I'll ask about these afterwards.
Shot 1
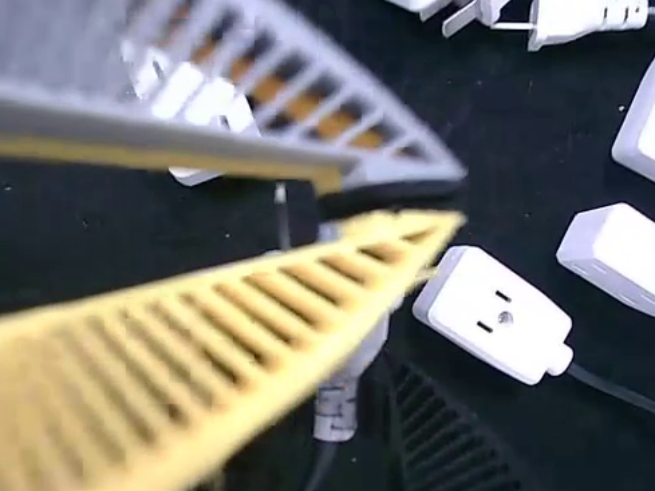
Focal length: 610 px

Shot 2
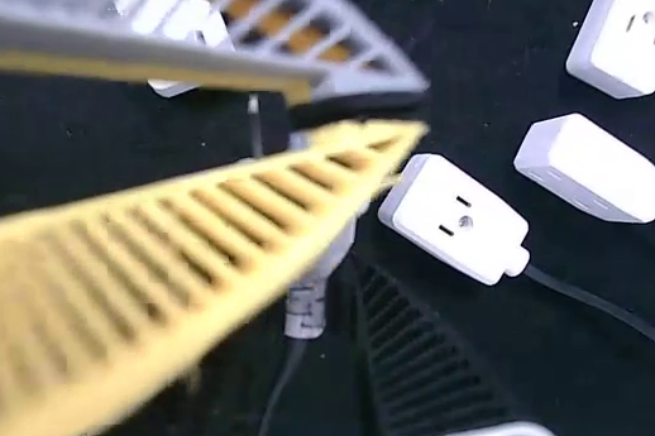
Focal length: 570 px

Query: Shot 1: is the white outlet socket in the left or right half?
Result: Right
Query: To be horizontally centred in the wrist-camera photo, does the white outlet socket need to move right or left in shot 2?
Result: Left
